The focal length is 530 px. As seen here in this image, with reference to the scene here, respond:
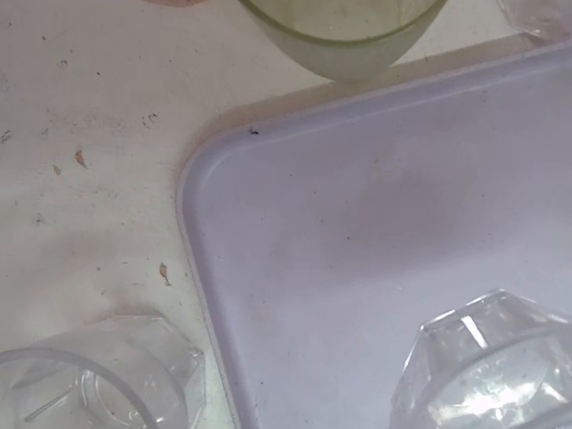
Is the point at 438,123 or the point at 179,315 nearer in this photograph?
the point at 438,123

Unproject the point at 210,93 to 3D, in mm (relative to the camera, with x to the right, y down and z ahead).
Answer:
(-33, -52, 268)

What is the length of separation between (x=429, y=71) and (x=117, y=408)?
0.22m

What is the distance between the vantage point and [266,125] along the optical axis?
256 millimetres

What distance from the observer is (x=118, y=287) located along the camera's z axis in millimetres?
278

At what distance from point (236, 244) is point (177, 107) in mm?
67

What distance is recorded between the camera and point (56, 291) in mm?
282

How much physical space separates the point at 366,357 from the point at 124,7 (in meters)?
0.19

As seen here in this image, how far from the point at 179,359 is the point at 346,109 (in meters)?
0.13

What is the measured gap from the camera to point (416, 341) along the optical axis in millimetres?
259

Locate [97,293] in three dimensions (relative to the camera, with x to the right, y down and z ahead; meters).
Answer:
(-0.089, 0.038, 0.280)

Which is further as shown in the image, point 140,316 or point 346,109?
point 140,316

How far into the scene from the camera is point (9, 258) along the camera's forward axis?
0.931ft

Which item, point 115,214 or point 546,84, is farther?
point 115,214

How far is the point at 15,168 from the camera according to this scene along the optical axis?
0.28 meters

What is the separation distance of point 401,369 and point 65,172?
0.19 meters

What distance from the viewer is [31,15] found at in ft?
0.91

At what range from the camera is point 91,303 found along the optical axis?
0.28m

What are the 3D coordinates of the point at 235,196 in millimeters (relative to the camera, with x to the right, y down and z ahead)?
(-22, -7, 266)

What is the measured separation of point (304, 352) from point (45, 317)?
0.13 m

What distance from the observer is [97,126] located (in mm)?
275
